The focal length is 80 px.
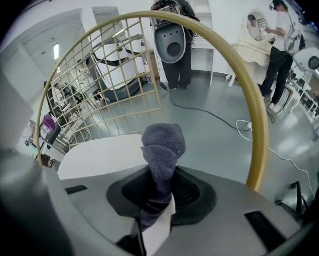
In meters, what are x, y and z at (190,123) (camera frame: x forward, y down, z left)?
(0.720, -0.040, -0.294)

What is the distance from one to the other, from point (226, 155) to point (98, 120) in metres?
1.745

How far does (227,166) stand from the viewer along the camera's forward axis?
0.425m

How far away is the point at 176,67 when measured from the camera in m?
0.895

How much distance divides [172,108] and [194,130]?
14.67 inches

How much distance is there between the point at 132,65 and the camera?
124.8cm

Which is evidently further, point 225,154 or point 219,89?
point 219,89

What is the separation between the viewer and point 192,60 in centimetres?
115.4

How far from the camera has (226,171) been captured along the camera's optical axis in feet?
1.346

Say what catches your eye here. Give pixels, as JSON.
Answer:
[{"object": "nubby cloth", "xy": [162, 144]}]

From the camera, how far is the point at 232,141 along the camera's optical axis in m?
0.506

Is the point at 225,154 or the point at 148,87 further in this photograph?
the point at 148,87

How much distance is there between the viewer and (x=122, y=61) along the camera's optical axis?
99.8 cm

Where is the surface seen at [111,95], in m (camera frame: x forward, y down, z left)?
(1.300, -0.612, 0.908)

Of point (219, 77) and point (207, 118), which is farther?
point (219, 77)

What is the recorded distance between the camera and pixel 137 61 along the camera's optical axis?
127.2 centimetres

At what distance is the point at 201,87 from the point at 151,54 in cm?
108.1

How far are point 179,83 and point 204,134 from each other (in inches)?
35.73
